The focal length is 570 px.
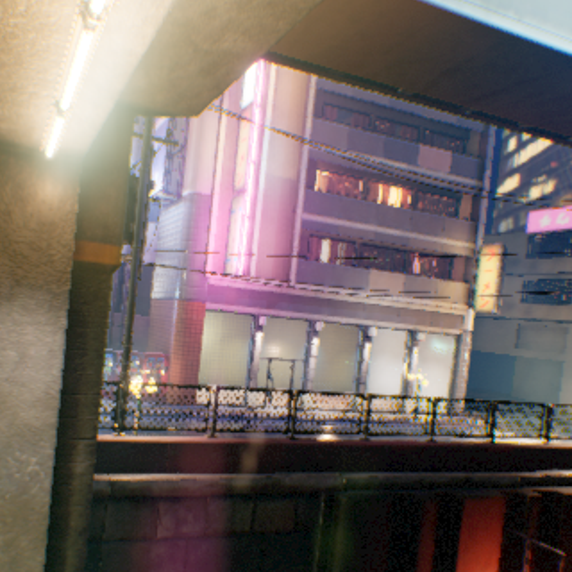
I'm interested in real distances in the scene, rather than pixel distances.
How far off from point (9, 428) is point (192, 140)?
18.2 metres

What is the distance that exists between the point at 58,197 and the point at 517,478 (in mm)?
15128

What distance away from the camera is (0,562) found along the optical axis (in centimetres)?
861

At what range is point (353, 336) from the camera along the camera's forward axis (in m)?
36.6

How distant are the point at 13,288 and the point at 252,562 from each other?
909 cm

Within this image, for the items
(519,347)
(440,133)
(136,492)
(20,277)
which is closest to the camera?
(20,277)

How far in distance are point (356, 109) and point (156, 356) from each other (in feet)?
50.8

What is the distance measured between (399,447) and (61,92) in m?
12.9

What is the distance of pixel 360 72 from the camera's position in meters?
8.89

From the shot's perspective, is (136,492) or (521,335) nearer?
(136,492)

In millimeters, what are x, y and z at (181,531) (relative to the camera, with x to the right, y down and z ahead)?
(-2481, 5780, 12763)

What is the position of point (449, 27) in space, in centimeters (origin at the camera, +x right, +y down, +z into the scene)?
(192, -309, 751)

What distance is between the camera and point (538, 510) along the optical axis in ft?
55.1

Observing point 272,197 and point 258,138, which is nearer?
point 258,138

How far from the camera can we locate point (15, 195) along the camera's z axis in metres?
8.86

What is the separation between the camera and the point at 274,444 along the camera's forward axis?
1412 centimetres

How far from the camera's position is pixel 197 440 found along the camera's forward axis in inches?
522

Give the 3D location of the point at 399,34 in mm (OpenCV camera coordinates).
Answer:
(1374, -3134, 7745)

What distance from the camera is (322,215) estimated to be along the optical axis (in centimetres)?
2675

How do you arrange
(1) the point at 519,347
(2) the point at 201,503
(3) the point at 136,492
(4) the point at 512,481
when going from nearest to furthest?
(3) the point at 136,492 < (2) the point at 201,503 < (4) the point at 512,481 < (1) the point at 519,347

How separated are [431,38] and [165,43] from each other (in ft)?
11.3

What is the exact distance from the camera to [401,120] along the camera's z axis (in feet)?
99.9
